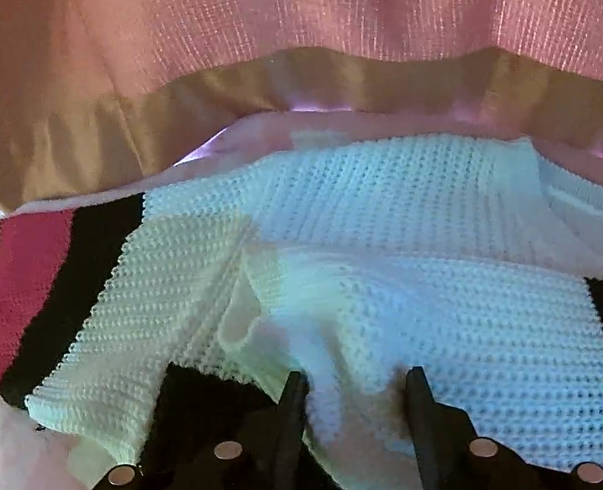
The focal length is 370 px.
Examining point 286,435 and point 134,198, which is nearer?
point 286,435

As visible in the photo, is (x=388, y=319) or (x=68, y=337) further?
(x=68, y=337)

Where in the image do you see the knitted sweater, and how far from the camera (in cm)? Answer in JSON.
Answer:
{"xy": [415, 266], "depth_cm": 14.9}

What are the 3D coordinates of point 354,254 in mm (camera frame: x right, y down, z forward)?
(22, 4, 153)

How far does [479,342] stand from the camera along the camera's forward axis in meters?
0.129

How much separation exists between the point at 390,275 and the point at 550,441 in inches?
3.65

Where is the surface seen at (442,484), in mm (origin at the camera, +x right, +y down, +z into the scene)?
(30, 52, 63)

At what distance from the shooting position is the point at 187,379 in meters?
0.136

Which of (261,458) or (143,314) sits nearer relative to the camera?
(261,458)

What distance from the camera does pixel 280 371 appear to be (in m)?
0.130

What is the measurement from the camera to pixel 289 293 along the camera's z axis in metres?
0.148

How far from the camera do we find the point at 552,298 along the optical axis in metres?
0.135

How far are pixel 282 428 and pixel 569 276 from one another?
0.148 meters

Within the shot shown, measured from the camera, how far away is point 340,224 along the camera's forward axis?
17.7 centimetres

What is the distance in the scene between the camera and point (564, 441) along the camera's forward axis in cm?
9.6

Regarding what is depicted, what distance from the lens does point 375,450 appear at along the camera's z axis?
10.3 cm

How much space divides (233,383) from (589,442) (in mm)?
144

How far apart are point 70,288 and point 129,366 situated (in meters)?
0.078
